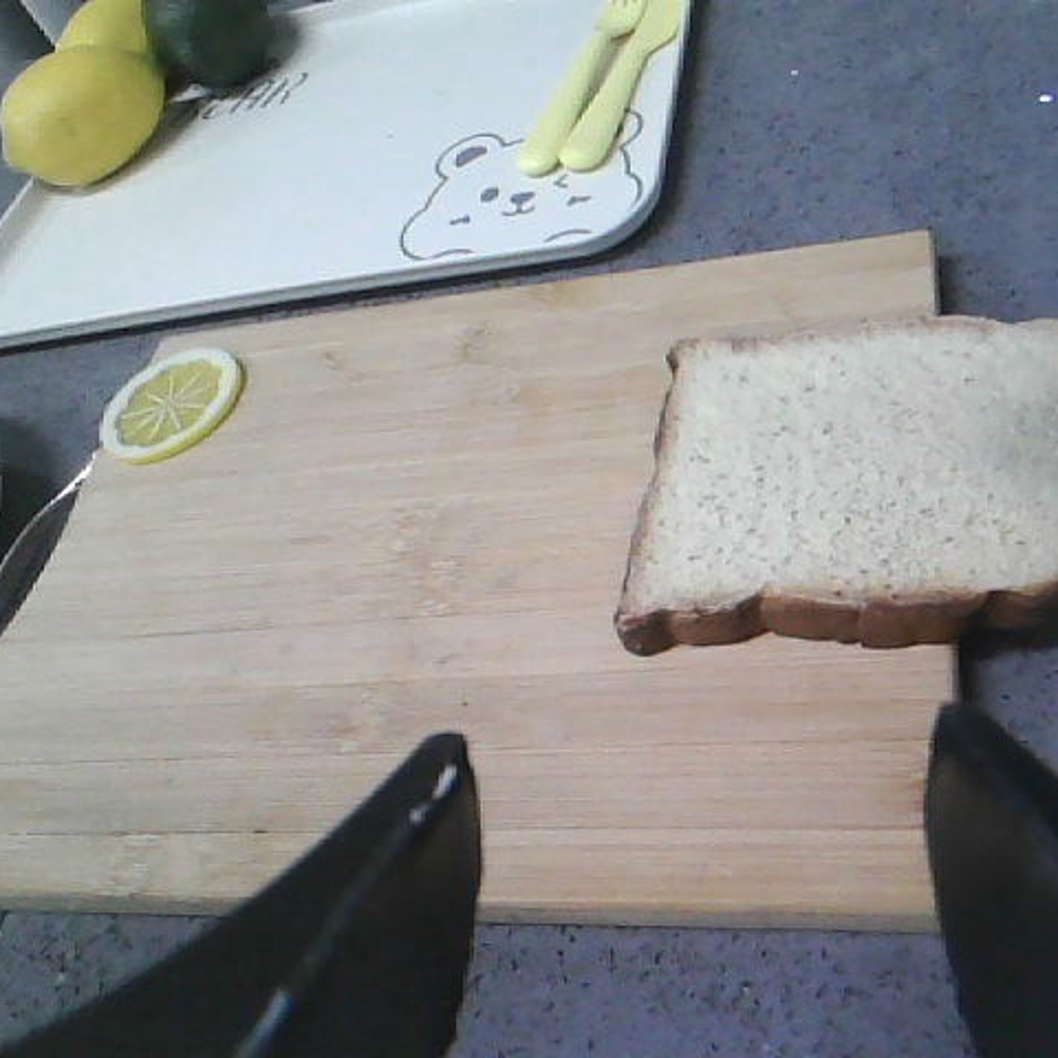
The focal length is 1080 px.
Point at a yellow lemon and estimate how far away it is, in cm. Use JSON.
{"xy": [82, 111], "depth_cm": 57.3}
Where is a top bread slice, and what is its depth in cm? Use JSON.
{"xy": [895, 483], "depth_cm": 30.0}
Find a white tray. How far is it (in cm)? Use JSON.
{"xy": [355, 170], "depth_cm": 54.7}
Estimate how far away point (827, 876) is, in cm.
25.7
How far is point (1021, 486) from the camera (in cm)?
28.9
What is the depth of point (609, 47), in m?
0.55
